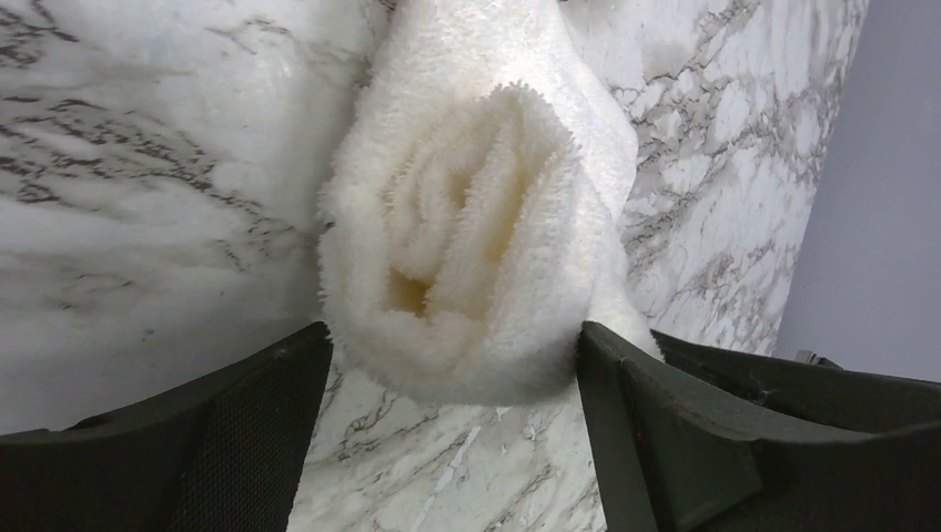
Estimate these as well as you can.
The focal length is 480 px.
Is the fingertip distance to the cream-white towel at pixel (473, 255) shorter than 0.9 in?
no
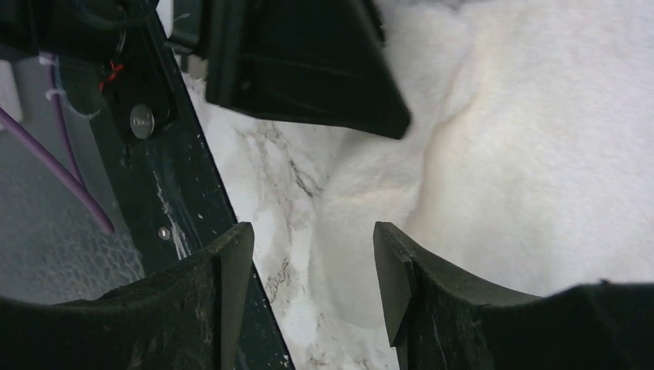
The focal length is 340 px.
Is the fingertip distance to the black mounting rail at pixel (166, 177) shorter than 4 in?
no
